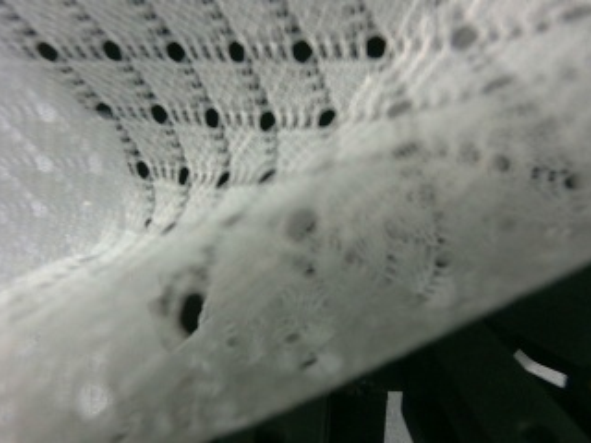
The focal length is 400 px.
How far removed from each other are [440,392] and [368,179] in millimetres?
69

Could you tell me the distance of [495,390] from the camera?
0.061 metres

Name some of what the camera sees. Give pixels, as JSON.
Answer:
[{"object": "mesh hem", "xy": [311, 277]}]

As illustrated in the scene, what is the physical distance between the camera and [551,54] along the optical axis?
12.6cm

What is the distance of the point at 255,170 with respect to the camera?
0.128 metres

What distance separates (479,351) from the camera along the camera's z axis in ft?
0.230

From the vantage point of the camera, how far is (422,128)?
0.126 m

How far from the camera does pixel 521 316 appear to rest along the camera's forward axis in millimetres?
90

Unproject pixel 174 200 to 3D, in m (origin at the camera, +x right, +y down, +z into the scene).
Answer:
(-0.040, -0.007, 0.135)

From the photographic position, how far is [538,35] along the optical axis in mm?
124

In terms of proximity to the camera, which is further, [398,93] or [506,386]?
[398,93]

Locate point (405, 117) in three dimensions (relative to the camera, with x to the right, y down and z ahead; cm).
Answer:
(3.5, -3.3, 12.6)

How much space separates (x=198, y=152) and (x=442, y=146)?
0.078 meters

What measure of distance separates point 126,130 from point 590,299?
0.457 ft

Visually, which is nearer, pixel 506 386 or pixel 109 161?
pixel 506 386

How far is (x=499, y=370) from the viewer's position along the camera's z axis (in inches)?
2.55

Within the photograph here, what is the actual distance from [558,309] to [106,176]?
139 millimetres
